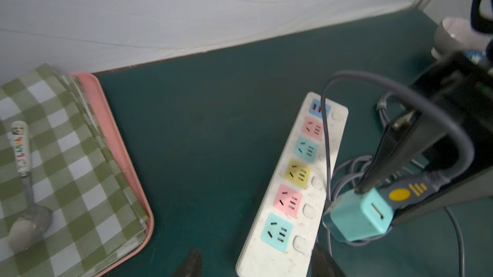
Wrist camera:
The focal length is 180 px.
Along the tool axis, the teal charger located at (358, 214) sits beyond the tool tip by 4 centimetres.
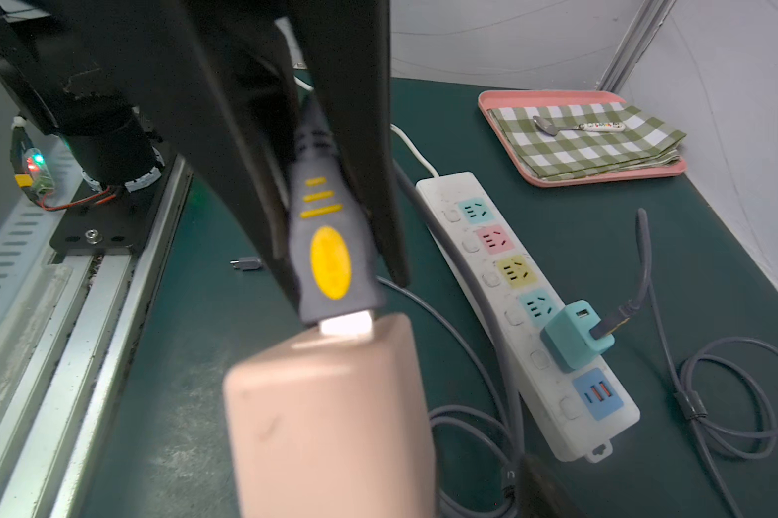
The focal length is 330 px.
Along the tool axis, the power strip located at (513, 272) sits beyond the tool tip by 26 centimetres.
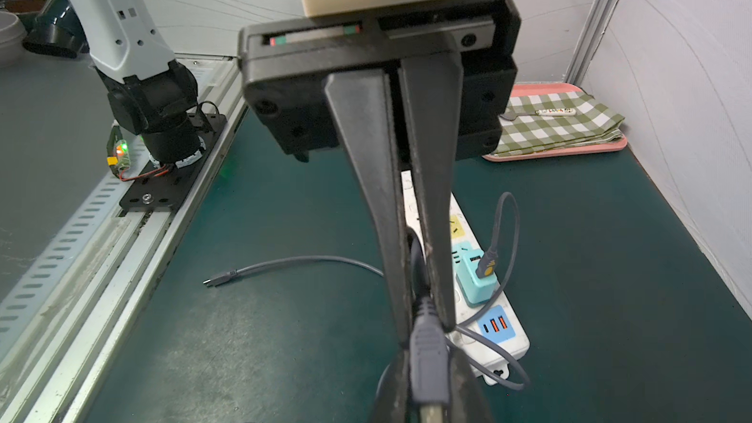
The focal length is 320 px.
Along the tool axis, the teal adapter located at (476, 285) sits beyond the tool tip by 20 centimetres.
